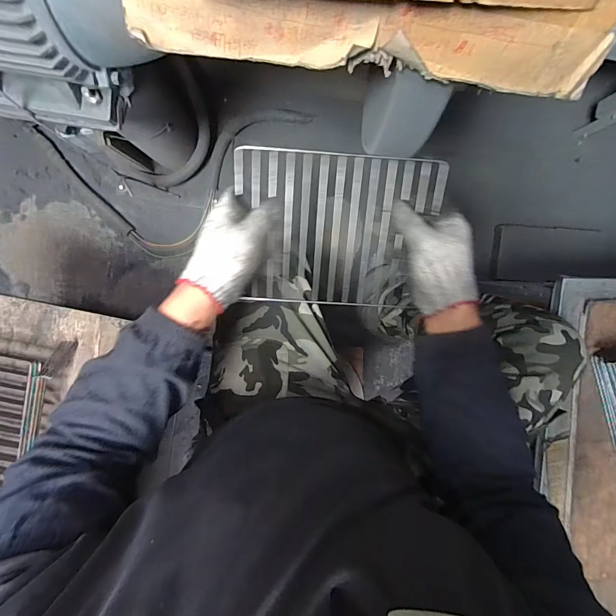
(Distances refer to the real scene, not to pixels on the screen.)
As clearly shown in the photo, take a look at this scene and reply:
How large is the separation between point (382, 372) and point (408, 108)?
2.740 feet

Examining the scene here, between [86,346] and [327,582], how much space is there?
0.45m

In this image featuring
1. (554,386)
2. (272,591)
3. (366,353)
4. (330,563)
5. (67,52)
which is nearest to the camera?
(272,591)

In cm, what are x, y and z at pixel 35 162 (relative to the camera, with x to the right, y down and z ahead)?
(-72.3, -38.6, 93.1)

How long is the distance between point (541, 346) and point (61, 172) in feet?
3.80

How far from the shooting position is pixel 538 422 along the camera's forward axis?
494 mm

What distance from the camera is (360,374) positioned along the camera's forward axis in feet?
3.37

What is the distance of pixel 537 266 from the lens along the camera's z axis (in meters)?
0.93

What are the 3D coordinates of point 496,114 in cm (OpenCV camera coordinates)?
(55.7, -57.1, 102.6)

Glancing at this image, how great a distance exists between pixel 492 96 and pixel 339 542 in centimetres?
118.5

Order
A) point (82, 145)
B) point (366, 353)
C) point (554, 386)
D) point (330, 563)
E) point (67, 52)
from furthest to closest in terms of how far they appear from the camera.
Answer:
point (366, 353)
point (82, 145)
point (554, 386)
point (67, 52)
point (330, 563)

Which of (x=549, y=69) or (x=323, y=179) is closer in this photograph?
(x=549, y=69)

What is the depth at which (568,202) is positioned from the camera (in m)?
1.01

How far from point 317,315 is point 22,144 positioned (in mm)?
933

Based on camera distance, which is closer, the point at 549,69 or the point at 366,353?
the point at 549,69

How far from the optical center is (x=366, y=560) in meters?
0.25

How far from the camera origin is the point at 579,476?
59.3 centimetres

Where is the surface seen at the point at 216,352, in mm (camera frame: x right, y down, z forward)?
(-153, 75, 589)

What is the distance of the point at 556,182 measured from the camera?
3.343 ft

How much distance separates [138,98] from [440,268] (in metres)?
0.76

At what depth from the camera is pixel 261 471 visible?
31.4cm

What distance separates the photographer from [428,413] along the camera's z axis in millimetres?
431

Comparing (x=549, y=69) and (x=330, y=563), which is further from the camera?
(x=549, y=69)
